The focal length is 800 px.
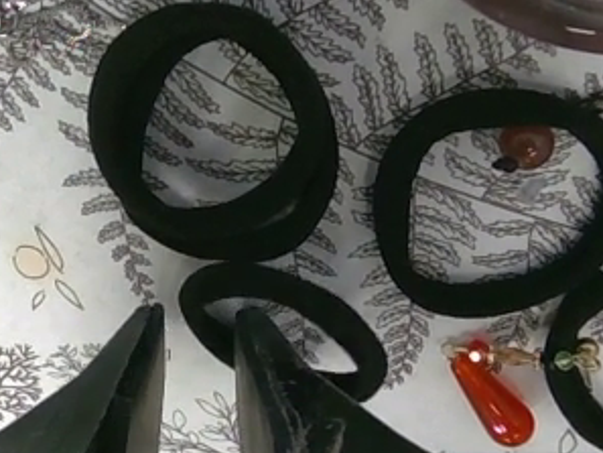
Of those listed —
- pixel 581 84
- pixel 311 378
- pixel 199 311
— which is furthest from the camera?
pixel 199 311

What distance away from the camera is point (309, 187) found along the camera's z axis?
0.131 metres

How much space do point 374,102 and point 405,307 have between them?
0.040 metres

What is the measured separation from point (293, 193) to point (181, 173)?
0.020 metres

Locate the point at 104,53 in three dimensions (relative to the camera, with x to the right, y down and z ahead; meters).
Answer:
(-0.030, -0.027, 0.119)

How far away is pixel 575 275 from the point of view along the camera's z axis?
0.139 meters

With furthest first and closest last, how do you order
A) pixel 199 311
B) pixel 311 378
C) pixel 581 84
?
1. pixel 199 311
2. pixel 581 84
3. pixel 311 378

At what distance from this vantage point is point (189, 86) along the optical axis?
0.129m

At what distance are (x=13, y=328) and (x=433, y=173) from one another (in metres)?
0.087

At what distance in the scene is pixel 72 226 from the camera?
0.143 metres

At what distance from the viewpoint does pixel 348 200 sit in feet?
0.453

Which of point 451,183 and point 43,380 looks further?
point 43,380

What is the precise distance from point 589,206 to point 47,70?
93mm

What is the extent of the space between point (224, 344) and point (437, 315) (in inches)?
1.58

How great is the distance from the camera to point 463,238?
141 millimetres

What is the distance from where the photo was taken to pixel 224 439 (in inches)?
6.56

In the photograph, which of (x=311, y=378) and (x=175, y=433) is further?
(x=175, y=433)

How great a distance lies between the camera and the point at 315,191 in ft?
0.432

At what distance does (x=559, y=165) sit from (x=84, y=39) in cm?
7.9

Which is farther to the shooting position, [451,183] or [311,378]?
[451,183]

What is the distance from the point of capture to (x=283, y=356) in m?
0.115

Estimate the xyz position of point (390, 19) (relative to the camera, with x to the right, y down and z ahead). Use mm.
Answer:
(13, -32, 124)

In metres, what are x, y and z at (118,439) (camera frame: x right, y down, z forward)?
(-0.020, 0.023, 0.085)
